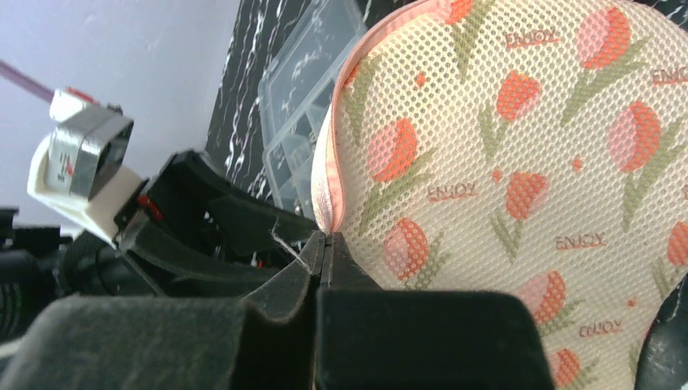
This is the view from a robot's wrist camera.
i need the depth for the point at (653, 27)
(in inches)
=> 6.0
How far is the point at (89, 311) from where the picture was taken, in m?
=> 0.032
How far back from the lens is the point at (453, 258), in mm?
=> 158
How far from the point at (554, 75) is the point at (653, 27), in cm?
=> 4.9
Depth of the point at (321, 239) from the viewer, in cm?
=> 13.3
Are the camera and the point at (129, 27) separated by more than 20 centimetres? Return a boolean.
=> True
